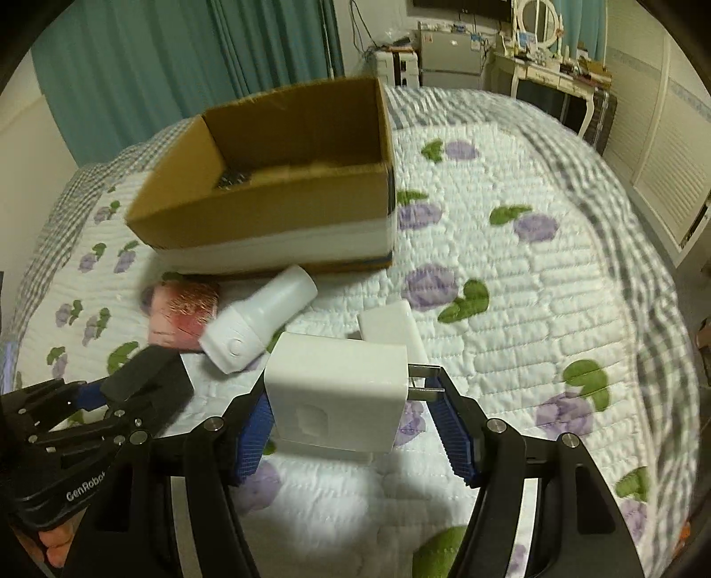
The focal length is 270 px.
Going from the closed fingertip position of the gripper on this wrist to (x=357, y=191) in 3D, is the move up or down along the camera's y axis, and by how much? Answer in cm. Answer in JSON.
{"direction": "up", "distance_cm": 10.2}

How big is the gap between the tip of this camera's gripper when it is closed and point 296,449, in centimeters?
6.1

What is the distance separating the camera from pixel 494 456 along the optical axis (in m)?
0.061

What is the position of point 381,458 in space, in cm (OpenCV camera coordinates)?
(1.6, 8.9, 13.6)

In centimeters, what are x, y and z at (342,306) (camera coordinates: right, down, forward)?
(-0.9, 0.6, 22.8)

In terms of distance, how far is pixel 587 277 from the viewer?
16.6 centimetres

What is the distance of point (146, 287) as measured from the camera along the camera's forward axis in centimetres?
25.9

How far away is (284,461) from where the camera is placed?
0.433 ft

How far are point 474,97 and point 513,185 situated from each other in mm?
344

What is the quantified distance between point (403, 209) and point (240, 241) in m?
0.166

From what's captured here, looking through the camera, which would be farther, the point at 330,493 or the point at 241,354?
the point at 241,354

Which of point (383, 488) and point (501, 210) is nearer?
point (383, 488)

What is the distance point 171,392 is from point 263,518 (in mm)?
116

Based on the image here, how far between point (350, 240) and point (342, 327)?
6.7 cm

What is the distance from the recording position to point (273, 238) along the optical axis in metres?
0.196

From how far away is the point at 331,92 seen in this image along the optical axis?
24.6 centimetres

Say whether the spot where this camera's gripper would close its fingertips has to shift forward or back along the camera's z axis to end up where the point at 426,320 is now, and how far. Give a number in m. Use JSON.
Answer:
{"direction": "forward", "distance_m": 0.077}

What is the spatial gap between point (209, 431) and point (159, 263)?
0.296 meters

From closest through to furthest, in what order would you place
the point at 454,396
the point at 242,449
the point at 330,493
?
the point at 242,449
the point at 454,396
the point at 330,493

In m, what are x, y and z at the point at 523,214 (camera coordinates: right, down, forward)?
(0.166, -0.082, 0.222)

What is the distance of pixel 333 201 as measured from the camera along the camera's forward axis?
167mm

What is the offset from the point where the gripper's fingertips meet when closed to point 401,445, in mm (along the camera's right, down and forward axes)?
(27, 49, 15)

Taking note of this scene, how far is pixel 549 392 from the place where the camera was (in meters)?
0.147

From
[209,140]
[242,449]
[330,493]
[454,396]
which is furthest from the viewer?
[209,140]

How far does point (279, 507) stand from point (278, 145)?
372 mm

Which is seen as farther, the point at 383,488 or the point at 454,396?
the point at 383,488

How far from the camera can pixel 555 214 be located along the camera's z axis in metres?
0.208
